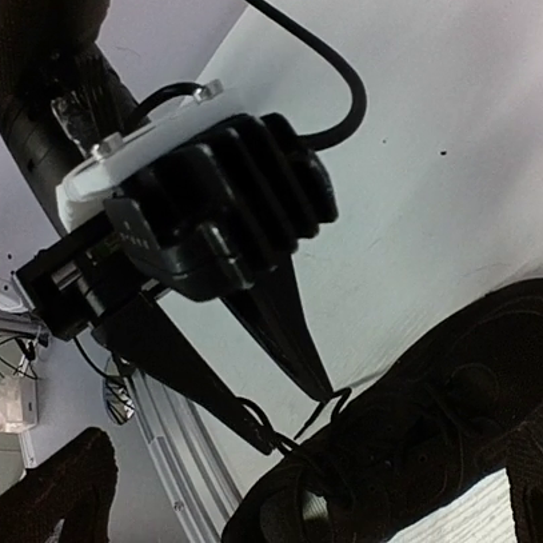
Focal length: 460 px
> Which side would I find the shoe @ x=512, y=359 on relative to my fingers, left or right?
Right.
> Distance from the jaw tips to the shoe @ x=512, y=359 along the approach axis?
97 mm.
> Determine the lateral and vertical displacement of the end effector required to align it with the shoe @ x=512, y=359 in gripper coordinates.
Right 100 mm, then down 69 mm.
